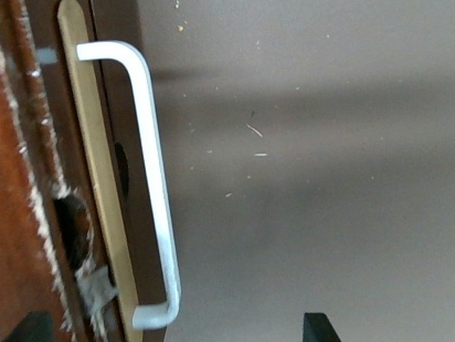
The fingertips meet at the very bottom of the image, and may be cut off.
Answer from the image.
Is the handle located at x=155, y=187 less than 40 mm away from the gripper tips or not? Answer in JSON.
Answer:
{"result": false}
